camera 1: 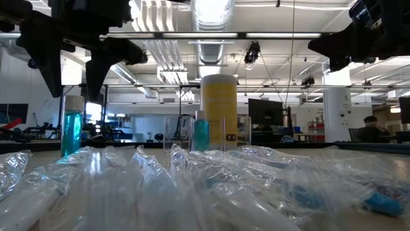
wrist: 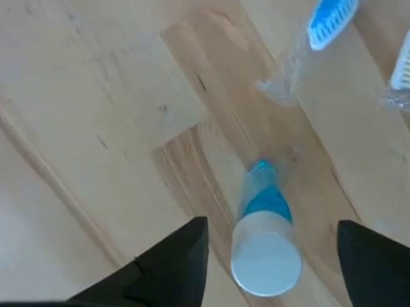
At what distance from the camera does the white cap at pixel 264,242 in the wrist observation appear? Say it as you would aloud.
Four inches

